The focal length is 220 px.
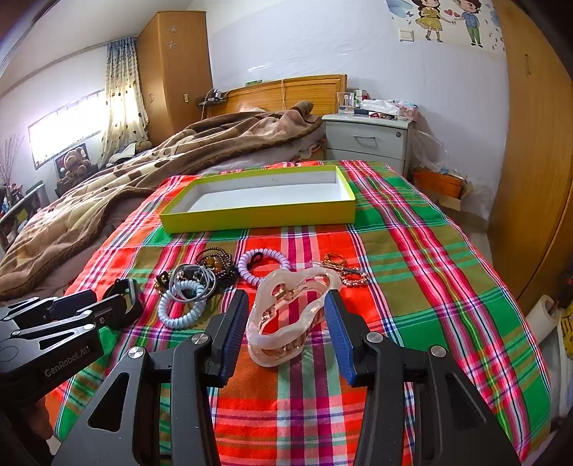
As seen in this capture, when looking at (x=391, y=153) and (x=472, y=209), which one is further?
(x=472, y=209)

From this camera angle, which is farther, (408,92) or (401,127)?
(408,92)

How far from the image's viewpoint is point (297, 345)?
14.1 centimetres

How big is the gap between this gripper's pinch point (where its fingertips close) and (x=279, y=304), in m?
0.052

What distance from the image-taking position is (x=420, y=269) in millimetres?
203

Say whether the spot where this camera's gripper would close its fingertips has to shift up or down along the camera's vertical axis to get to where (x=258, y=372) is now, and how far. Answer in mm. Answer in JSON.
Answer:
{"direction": "down", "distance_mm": 57}

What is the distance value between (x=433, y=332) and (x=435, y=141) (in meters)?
1.223

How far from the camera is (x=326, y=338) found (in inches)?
6.19

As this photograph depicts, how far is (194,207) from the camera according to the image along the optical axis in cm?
36.8

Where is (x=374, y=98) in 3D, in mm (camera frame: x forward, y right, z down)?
(1107, 570, -908)

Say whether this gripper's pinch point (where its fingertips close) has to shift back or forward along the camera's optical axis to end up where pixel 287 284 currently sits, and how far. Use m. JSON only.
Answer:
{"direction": "forward", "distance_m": 0.041}

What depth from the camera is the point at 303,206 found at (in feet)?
0.880

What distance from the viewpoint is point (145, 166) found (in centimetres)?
83.6

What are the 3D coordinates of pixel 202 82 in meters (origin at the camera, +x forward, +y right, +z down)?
(1.710, -0.846, -1.618)

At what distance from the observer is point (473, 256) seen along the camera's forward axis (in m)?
0.204

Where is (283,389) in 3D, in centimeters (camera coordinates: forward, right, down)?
(12.6, -0.1, 10.1)

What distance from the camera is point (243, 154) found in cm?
73.0

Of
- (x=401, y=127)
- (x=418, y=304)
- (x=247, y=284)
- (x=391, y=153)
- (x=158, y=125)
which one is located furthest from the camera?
(x=158, y=125)

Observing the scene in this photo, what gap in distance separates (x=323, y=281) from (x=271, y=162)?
2.292ft

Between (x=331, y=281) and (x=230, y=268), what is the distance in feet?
0.338

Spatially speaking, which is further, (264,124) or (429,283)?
(264,124)

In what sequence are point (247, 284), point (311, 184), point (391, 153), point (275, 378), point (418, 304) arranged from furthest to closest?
point (391, 153) → point (311, 184) → point (247, 284) → point (418, 304) → point (275, 378)

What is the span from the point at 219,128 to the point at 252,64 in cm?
82.9

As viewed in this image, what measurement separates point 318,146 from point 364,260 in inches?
37.47

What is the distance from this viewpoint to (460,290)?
0.169 m

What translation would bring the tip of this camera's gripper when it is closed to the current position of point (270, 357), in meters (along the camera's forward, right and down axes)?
(0.008, -0.011, 0.045)

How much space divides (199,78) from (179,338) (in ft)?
7.953
